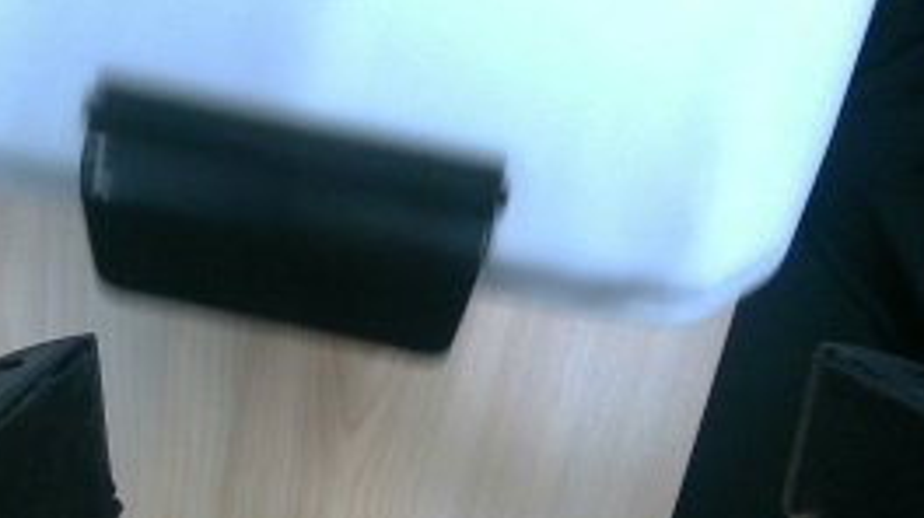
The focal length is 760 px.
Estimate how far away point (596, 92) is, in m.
0.125
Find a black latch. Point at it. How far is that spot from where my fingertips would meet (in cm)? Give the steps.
Where the fingertips would meet: at (447, 390), depth: about 11.2 cm
Black latch: at (285, 222), depth: about 12.6 cm
Ahead = object depth - fingertip depth = 12.6 - 11.2 = 1.4 cm
Right of the fingertips: about -2.6 cm
Down from the fingertips: about -2.7 cm
Straight-line distance = sqrt(ahead^2 + right^2 + down^2) = sqrt(1.4^2 + (-2.6)^2 + (-2.7)^2) = 4.0 cm
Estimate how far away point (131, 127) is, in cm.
12.3
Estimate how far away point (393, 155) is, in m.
0.125
